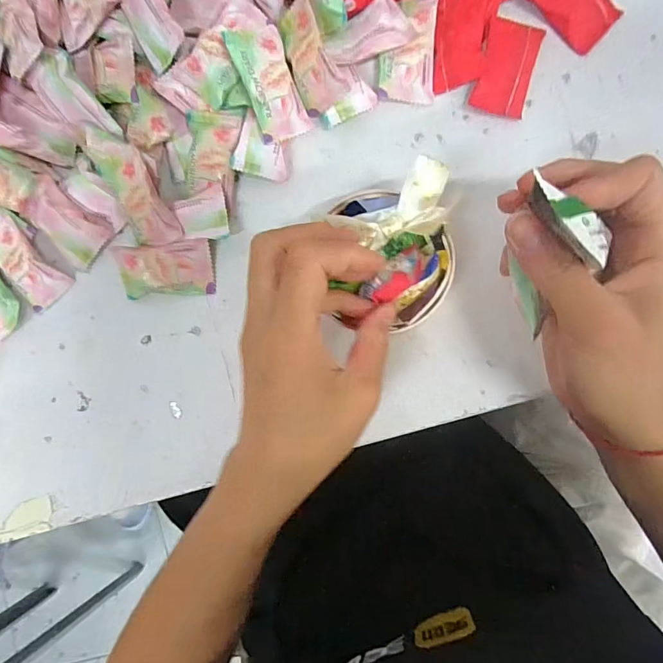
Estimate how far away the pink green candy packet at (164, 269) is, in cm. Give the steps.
Opposite edges: (119, 274), (214, 266)
Physical span ≈ 6.4 cm
Span in the image = √((214 − 119)² + (274 − 266)²) = 95 px
Focal length ≈ 430 px
Distance from the camera = focal length × physical span ÷ span in the image = 430 × 6.4 ÷ 95 = 29.0 cm
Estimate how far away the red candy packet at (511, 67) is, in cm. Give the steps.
Opposite edges: (520, 22), (492, 115)
Physical span ≈ 6.1 cm
Span in the image = √((520 − 492)² + (115 − 22)²) = 97 px
Distance from the camera = focal length × physical span ÷ span in the image = 430 × 6.1 ÷ 97 = 27.0 cm
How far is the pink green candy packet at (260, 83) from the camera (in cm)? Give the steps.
Opposite edges: (248, 29), (289, 139)
Physical span ≈ 7.4 cm
Span in the image = √((289 − 248)² + (139 − 29)²) = 117 px
Distance from the camera = focal length × physical span ÷ span in the image = 430 × 7.4 ÷ 117 = 27.2 cm
